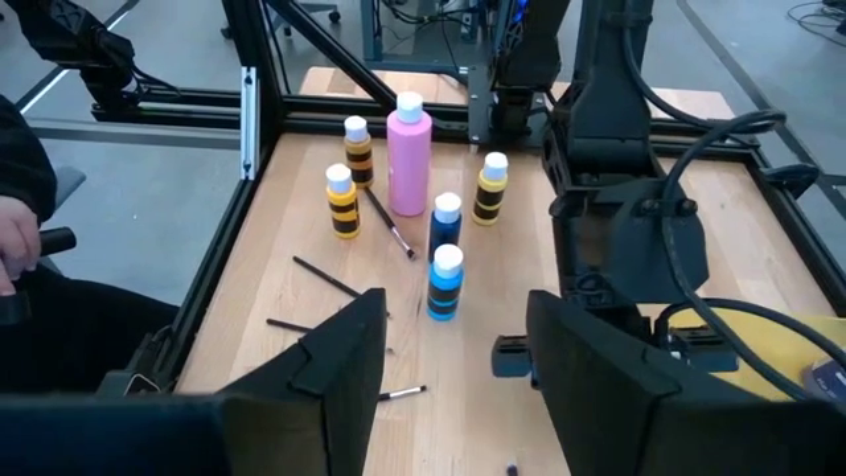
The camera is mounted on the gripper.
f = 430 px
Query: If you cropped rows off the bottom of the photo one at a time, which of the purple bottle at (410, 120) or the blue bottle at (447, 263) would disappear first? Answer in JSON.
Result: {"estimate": "the blue bottle"}
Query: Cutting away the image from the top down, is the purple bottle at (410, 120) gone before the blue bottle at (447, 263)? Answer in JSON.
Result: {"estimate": "yes"}
